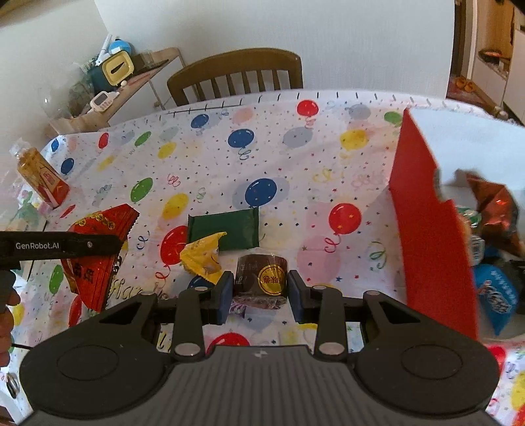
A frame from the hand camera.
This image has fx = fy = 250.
Q1. How about the brown round snack seen at x=261, y=279, does it exceed 2.5 cm across?
A1. Nope

Q2. Which has the lower depth value, the tabletop seen at x=279, y=157 or the brown round snack seen at x=261, y=279?
A2. brown round snack

